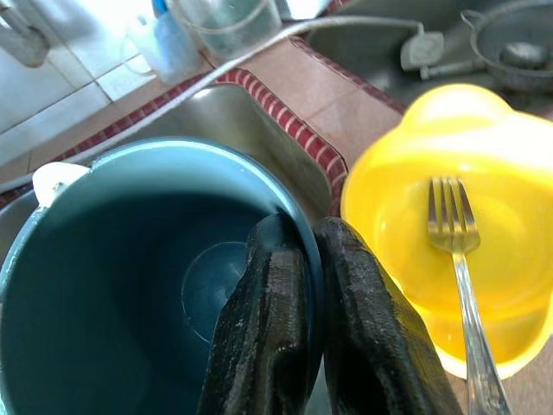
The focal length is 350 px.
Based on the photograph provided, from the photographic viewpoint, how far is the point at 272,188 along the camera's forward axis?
0.07 metres

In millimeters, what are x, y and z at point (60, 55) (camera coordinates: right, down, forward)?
(-281, -189, 439)

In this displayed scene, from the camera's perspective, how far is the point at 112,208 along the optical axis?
0.09 metres

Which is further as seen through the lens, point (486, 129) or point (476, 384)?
point (486, 129)

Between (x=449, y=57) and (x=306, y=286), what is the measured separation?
1.883 feet

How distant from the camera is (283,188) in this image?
7.1 centimetres

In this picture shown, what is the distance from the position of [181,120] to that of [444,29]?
16.70 inches

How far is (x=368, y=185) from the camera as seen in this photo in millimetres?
188

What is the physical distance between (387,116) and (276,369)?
0.28m

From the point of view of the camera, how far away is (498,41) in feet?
1.60

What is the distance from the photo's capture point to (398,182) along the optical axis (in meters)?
0.20

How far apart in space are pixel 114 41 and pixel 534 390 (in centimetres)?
53.8

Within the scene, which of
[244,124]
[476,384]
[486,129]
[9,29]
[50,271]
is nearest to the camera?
[50,271]

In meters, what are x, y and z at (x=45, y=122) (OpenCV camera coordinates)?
(-0.325, -0.114, 0.476)

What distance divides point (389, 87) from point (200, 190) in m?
0.53

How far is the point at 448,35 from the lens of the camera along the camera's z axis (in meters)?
0.53

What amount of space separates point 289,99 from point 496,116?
212 mm

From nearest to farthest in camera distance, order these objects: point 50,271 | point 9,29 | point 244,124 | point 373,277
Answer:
point 373,277 → point 50,271 → point 9,29 → point 244,124

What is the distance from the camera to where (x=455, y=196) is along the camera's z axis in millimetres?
198

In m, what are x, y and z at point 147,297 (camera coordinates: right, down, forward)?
(-0.045, 0.031, 0.116)

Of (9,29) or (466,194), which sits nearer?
(466,194)

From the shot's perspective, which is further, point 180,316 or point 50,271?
point 180,316

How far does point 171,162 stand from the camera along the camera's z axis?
0.253 ft
